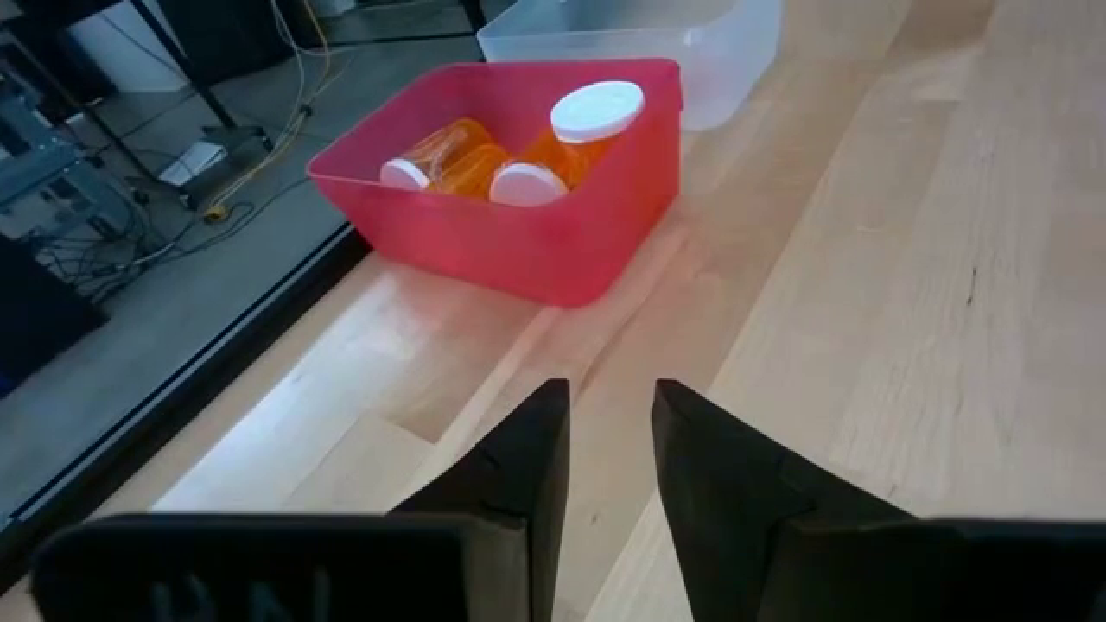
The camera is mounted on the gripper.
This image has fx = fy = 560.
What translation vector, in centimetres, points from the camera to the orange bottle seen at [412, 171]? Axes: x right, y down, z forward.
(-8.4, -8.3, 32.2)
